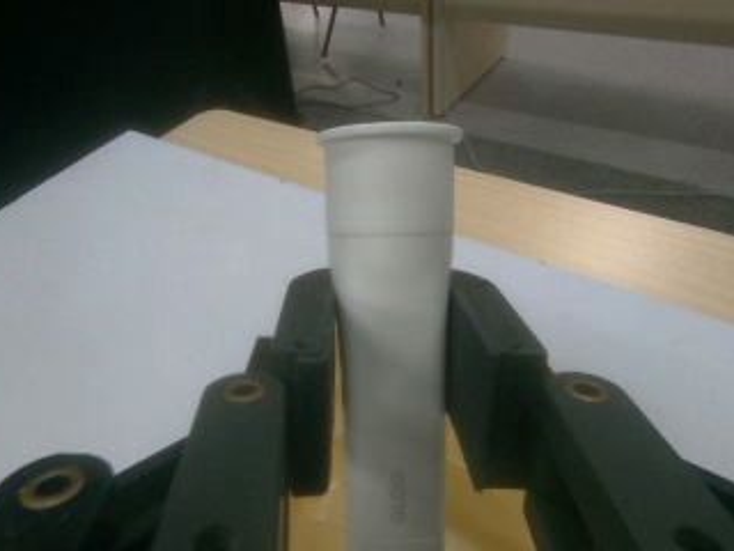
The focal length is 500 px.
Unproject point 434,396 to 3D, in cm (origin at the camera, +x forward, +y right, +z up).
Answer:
(8.3, 1.1, -2.0)

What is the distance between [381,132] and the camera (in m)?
0.073

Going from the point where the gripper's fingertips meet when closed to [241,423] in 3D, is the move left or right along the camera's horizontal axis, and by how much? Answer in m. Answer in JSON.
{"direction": "left", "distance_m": 0.018}

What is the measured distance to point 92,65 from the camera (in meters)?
0.793

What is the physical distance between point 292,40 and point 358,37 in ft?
1.042

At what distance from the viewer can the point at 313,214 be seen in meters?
0.357

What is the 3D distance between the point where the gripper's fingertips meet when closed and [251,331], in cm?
18.9

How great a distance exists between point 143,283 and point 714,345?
327 mm

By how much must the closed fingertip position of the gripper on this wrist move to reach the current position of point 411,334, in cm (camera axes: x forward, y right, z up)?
(-3.3, 0.4, -0.3)

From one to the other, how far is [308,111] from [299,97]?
0.411 ft

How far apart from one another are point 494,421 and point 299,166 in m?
0.391

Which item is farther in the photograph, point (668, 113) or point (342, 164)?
point (668, 113)

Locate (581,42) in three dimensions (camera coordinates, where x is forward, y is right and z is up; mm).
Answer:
(2043, 863, 941)

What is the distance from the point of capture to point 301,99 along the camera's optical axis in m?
1.915

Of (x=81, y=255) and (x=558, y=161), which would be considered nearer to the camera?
(x=81, y=255)

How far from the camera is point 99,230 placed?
0.365 m

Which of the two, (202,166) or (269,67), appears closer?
(202,166)

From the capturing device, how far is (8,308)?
0.316 metres

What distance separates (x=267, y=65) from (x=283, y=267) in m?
1.000

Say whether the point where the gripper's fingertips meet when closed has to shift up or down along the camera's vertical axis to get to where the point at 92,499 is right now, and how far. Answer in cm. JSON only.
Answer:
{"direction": "down", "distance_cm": 1.8}

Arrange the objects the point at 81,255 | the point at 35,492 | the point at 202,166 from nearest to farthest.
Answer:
1. the point at 35,492
2. the point at 81,255
3. the point at 202,166

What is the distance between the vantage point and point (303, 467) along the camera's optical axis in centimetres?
7.1

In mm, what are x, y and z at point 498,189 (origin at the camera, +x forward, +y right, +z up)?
(384, 100, 65)

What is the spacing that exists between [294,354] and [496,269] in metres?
0.250

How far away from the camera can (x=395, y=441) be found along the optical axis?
8.2cm

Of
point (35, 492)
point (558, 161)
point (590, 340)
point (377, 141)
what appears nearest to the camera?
point (35, 492)

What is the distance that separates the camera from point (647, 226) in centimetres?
34.4
